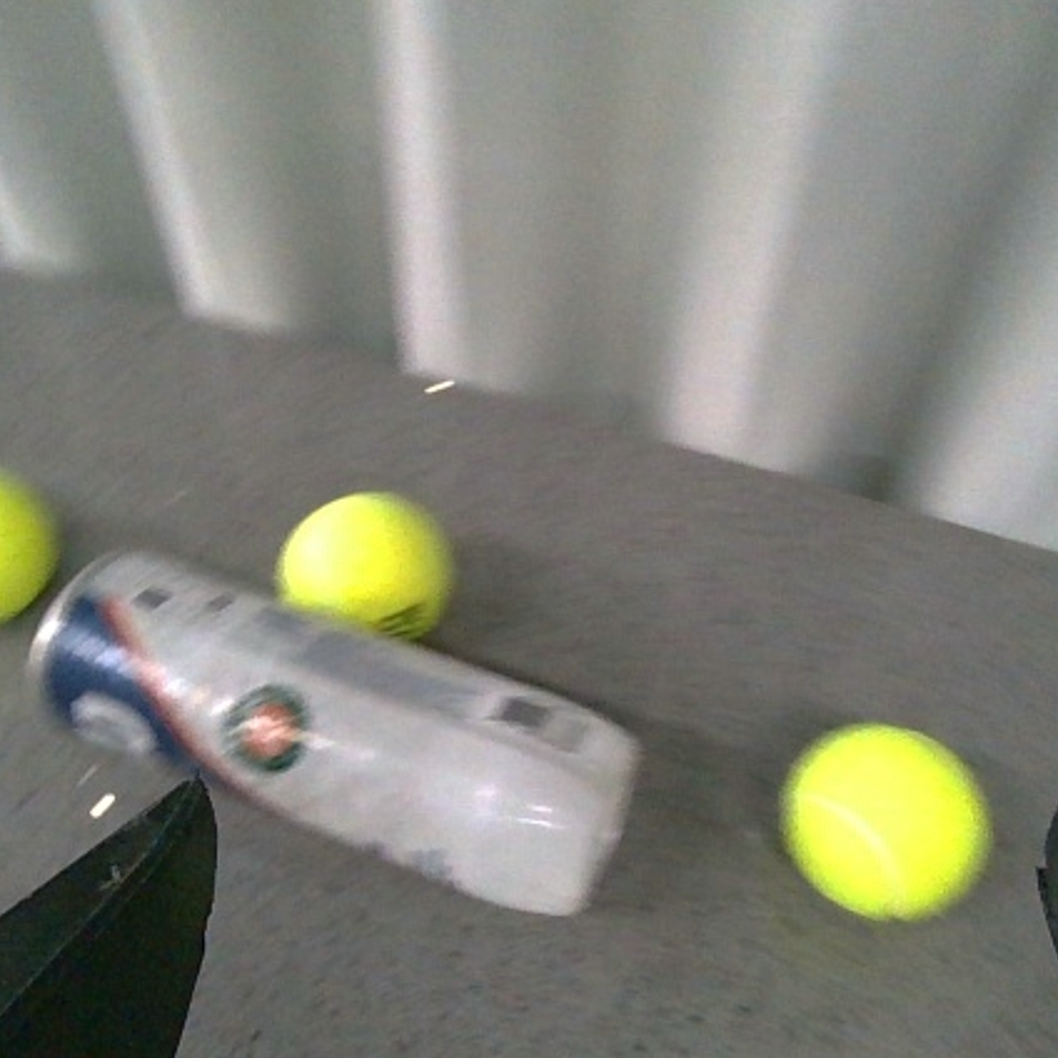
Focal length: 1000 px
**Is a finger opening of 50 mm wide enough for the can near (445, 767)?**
No.

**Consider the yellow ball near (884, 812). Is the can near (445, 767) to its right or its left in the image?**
left

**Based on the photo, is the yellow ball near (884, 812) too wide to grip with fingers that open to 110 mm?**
No.

